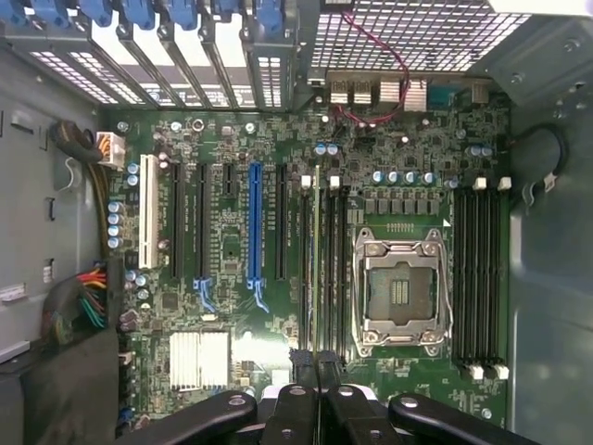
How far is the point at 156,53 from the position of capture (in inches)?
7.68

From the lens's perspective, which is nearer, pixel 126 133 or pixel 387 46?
pixel 387 46

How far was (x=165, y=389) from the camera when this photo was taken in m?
0.286

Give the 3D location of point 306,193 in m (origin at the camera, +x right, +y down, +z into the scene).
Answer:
(0.008, -0.026, 0.286)

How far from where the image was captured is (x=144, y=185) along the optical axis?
0.273 m

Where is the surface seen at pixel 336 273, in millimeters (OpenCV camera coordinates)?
(32, 37, 290)

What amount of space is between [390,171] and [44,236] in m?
0.246

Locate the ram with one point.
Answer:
(316,269)

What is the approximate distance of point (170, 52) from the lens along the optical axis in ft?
0.637

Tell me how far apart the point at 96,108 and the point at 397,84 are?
0.226m

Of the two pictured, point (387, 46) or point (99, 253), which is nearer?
point (387, 46)

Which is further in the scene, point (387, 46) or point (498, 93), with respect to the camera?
point (498, 93)

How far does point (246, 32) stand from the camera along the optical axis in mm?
180

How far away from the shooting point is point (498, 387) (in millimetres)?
296

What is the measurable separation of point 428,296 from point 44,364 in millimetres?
259

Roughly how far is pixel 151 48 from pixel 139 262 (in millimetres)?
159

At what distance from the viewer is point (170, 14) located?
17.1 cm

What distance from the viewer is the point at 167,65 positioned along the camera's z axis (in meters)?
0.210

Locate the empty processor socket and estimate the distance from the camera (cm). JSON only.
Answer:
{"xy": [403, 292], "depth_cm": 29.1}
